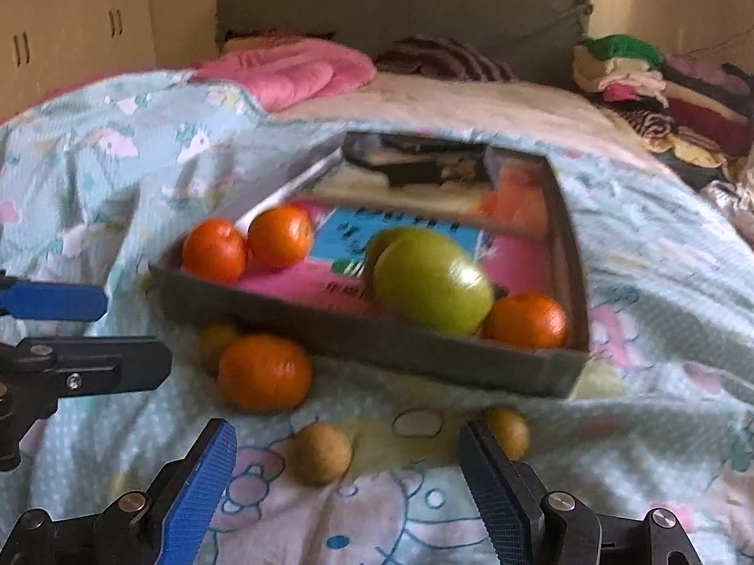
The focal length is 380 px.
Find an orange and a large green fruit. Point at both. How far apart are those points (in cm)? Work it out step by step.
Orange: at (264, 372), depth ≈ 15.1 cm
Large green fruit: at (427, 283), depth ≈ 13.6 cm
Difference across the image ≈ 7.2 cm
Depth difference = 15.1 − 13.6 = 1.5 cm
Distance = √(difference across the image² + depth difference²) = √(7.2² + 1.5²) = 7.4 cm
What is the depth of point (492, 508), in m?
0.084
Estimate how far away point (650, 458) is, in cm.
11.2
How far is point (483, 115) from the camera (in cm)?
64.5
